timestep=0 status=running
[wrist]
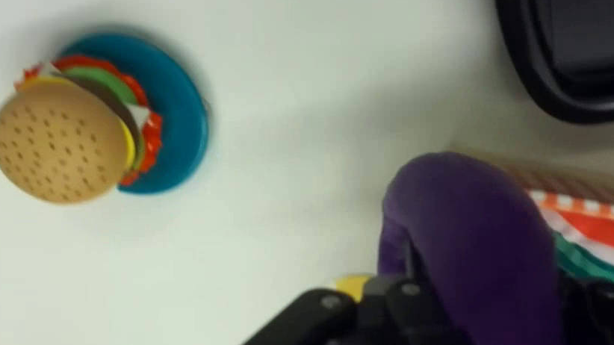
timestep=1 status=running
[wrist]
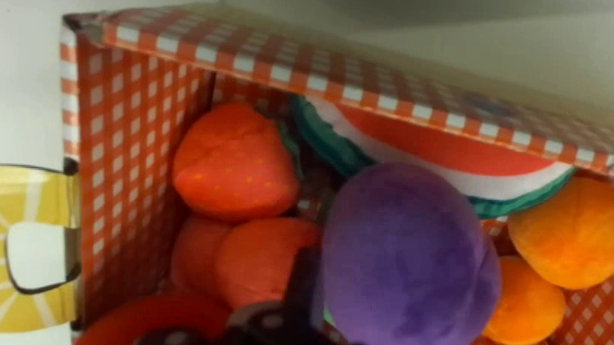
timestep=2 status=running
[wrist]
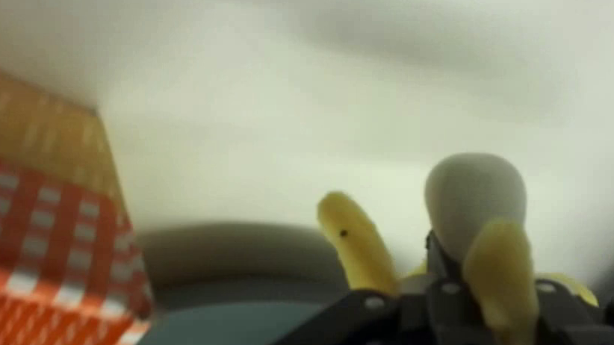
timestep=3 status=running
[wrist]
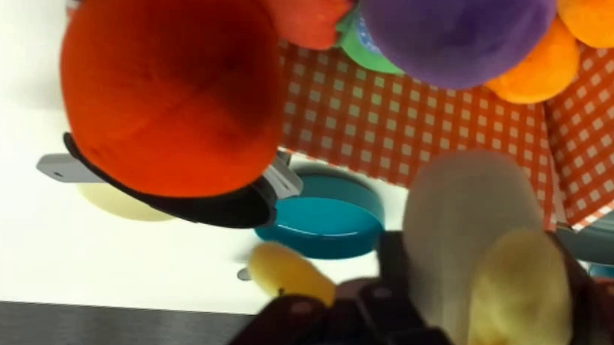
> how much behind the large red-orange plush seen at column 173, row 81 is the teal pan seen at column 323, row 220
33.0 centimetres
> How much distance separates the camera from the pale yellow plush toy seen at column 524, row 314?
12.4 centimetres
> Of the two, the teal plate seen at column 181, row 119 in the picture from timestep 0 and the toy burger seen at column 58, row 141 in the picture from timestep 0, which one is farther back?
the teal plate
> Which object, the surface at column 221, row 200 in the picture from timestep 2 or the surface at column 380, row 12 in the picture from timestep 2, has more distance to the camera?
the surface at column 221, row 200 in the picture from timestep 2
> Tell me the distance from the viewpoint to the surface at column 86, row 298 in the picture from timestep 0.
41.7 centimetres
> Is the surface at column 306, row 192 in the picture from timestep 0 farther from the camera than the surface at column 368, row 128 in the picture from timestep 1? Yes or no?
yes
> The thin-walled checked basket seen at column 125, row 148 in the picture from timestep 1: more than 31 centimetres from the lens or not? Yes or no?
no
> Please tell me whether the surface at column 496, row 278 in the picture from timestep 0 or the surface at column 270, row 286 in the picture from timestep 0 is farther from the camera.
the surface at column 270, row 286 in the picture from timestep 0
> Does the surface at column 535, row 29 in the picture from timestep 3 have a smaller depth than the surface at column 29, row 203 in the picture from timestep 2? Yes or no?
no
